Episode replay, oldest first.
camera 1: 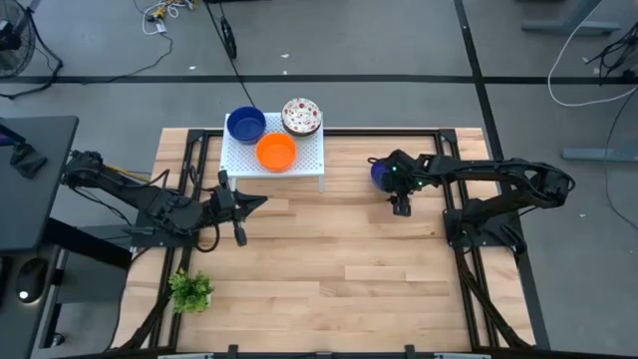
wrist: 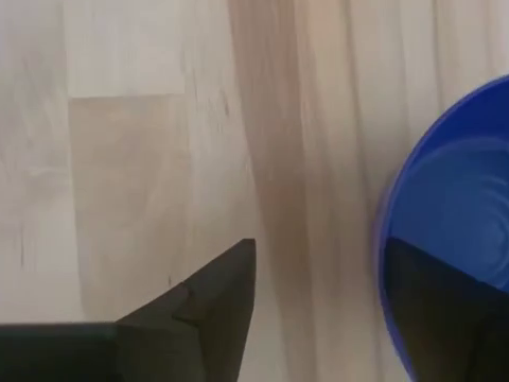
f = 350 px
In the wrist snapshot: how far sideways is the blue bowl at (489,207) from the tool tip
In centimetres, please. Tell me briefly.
7.0 centimeters right, more or less.
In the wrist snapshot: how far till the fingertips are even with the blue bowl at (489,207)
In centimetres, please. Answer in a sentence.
It's 3.2 centimeters.
